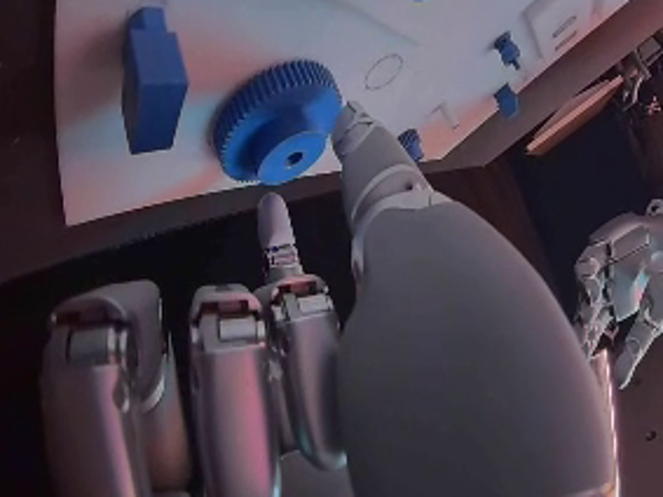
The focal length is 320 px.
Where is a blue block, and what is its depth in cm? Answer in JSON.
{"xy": [155, 80], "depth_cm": 6.0}
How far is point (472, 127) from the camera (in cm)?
35.7
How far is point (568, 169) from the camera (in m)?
2.14
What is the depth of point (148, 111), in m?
0.06
